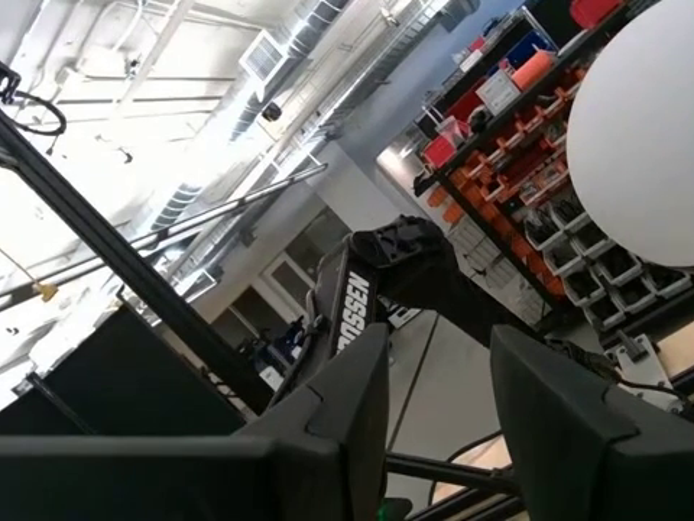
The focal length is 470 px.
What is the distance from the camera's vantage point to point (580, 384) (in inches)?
2.74

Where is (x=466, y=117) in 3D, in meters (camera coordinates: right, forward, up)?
(0.591, 2.255, 0.703)

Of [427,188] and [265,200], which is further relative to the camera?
[265,200]

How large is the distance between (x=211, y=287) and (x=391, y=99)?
2952 mm

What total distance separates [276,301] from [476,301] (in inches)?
201.21

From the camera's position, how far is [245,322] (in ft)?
17.940

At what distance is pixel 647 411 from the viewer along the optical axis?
0.060m

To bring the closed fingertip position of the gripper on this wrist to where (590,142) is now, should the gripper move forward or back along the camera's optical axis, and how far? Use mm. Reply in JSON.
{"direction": "forward", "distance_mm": 217}

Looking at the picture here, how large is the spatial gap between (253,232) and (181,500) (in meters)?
5.606

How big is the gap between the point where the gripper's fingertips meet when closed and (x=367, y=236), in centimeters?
29.8

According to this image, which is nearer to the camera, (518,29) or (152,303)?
(152,303)

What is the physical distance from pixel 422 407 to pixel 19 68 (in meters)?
3.192

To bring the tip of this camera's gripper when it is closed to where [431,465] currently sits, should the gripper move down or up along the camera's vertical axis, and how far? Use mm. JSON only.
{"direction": "down", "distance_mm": 264}

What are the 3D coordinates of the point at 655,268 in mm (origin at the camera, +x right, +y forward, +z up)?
(1362, 1924, -35)

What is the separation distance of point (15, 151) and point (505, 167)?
1906mm

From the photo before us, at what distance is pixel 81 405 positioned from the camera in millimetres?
2076

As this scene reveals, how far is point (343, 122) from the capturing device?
211.47 inches

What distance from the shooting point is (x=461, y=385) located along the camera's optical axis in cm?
309.9

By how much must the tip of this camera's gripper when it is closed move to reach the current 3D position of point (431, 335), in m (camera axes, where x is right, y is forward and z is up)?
(0.800, 4.327, -0.697)

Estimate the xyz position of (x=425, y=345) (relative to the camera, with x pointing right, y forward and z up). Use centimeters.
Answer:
(74.2, 430.1, -78.8)

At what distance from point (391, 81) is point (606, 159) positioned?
205.55 inches

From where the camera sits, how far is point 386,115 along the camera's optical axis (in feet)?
17.082

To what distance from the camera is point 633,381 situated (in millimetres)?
588

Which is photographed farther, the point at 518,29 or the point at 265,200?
the point at 265,200

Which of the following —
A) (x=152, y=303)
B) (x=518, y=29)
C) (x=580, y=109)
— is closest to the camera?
(x=580, y=109)

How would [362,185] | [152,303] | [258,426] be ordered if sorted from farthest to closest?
[362,185]
[152,303]
[258,426]

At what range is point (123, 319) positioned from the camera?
2.042 m
